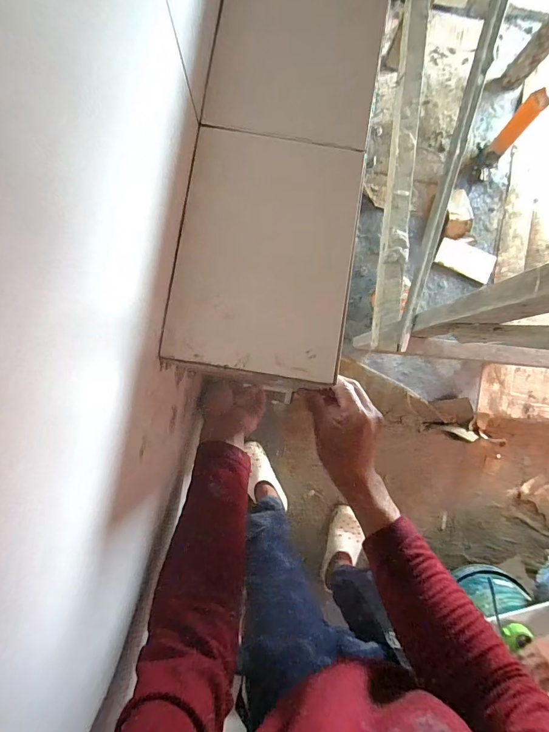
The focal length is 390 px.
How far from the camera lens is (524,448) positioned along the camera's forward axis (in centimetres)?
125.9

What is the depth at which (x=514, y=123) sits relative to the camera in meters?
1.139

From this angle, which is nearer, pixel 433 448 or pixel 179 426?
pixel 179 426

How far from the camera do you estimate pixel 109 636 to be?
294 mm

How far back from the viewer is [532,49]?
1.251 meters

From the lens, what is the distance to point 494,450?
1253 millimetres

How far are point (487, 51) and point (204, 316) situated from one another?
610 millimetres

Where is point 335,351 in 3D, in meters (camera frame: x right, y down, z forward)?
(0.050, -0.012, 0.317)

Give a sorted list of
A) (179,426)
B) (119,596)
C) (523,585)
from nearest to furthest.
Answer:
(119,596)
(179,426)
(523,585)

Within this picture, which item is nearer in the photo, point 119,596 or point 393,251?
point 119,596

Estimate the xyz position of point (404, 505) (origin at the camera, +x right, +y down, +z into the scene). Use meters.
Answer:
(0.418, 0.447, 1.241)

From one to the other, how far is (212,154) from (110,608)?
0.368 metres

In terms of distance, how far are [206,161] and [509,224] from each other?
1.341 m

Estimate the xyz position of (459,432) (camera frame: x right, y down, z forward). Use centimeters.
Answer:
(59.1, 21.3, 123.8)

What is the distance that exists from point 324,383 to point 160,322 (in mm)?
140

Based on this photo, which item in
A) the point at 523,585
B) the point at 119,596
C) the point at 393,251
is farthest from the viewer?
the point at 523,585

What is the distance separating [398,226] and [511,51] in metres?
1.090

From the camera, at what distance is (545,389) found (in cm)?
125.5

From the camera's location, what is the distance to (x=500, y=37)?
1377 millimetres

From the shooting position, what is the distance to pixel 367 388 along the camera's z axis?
123.6 cm

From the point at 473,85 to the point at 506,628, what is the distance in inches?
42.99

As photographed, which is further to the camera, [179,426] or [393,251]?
[393,251]

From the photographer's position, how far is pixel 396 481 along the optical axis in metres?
1.253
